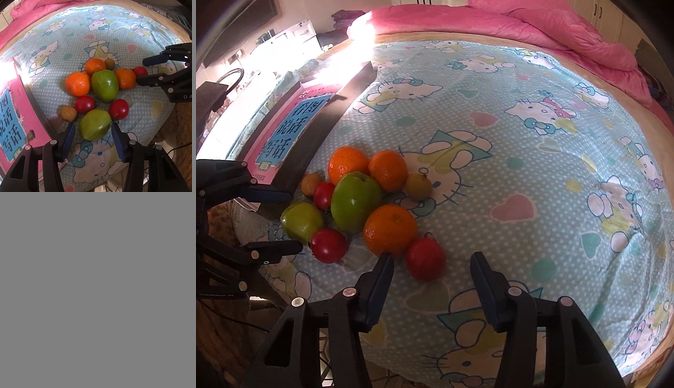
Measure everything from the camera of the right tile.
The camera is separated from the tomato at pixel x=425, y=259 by 11.3 cm.
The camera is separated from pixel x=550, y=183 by 14.4 cm.
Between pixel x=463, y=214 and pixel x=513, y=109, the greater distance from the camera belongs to pixel x=513, y=109.
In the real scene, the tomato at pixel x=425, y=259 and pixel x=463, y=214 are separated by 5.1 cm, point to point.
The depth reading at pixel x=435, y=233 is 14.0 cm.
